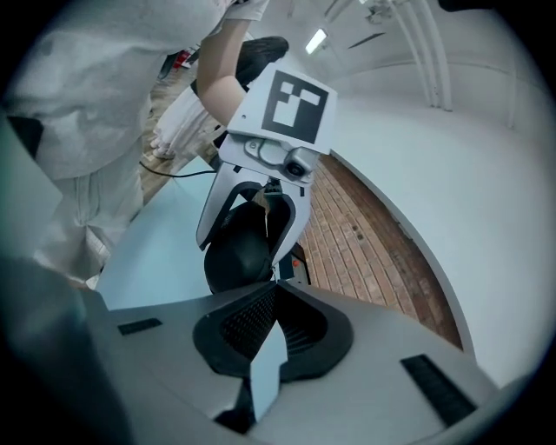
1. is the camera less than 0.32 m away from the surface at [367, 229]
nope
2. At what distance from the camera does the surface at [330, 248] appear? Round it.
0.78 m
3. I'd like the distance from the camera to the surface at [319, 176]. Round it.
1.27 m
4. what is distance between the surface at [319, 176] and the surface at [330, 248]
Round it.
0.80 m
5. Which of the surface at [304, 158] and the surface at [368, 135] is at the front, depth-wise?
the surface at [304, 158]
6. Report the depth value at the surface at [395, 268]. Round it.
0.49 m
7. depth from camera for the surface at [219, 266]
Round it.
0.13 m
